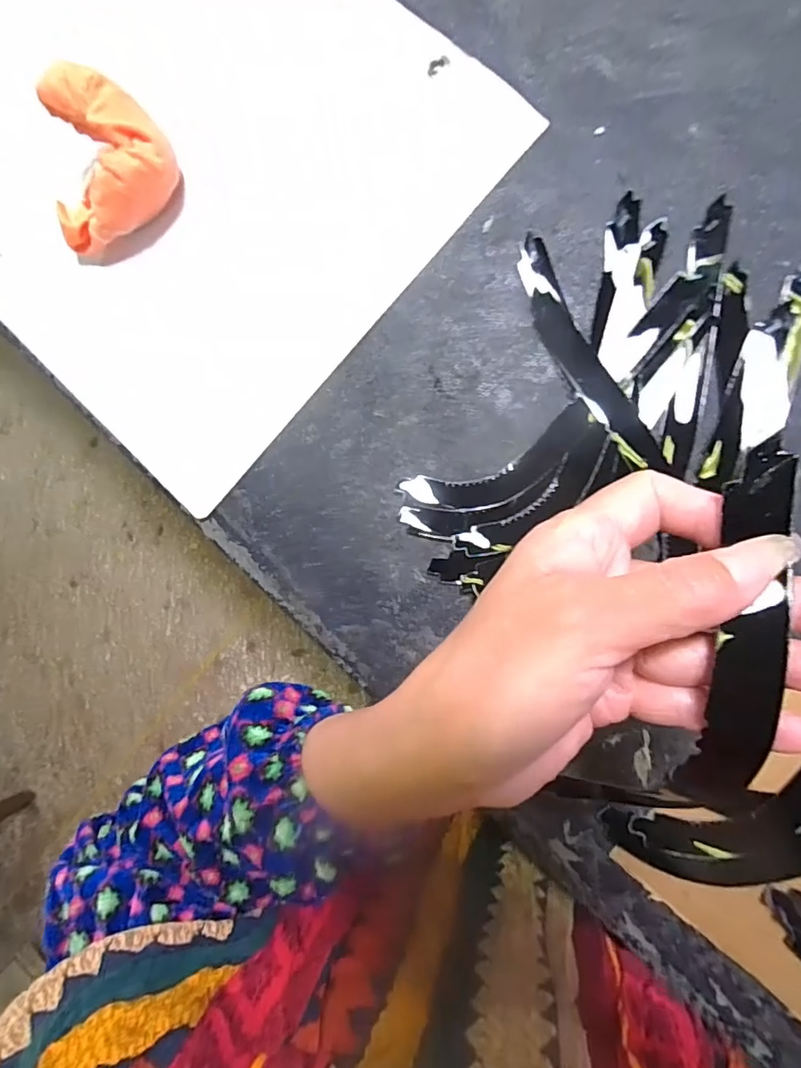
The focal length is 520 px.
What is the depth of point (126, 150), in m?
0.285
